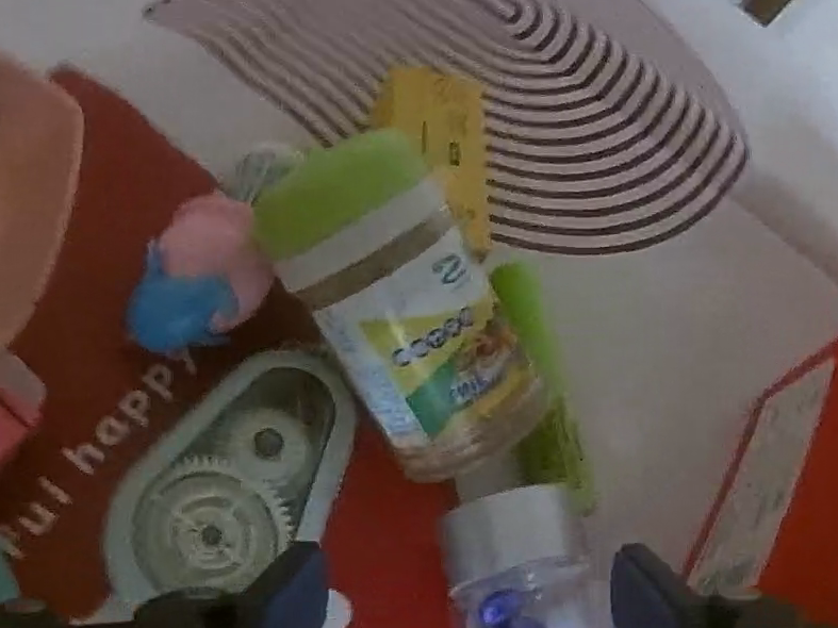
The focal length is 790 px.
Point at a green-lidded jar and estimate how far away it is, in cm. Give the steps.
Position in the image: (357, 232)
Edges: (314, 153), (487, 457)
Apparent span = sqrt((487 - 314)^2 + (457 - 153)^2) = 350 px
Physical span ≈ 8.2 cm
Distance = focal length * physical span / apparent span = 790 * 8.2 / 350 = 18.5 cm
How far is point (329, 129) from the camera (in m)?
0.255
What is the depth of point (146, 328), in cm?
18.9
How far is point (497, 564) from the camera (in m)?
0.181
